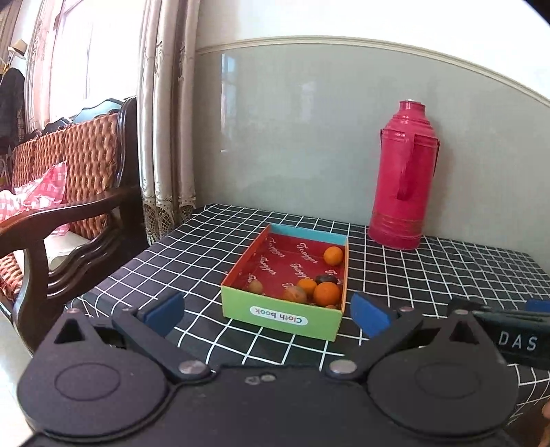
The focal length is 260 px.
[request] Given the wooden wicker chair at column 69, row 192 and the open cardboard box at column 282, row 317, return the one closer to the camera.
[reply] The open cardboard box.
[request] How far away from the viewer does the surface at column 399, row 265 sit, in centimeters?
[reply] Roughly 51.2 centimeters.
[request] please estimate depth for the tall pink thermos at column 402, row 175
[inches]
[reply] Roughly 19.8 inches.
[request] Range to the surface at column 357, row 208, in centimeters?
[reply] Roughly 72.5 centimeters.
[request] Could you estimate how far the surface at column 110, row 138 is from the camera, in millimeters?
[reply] Roughly 751 millimeters.
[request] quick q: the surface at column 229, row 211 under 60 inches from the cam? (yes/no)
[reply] Yes.
